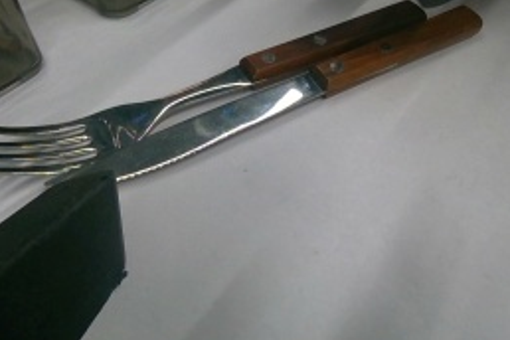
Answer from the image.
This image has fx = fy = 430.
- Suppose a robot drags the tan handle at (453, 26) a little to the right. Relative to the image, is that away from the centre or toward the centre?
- Away from the centre.
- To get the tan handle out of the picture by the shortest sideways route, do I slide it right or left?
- Right.
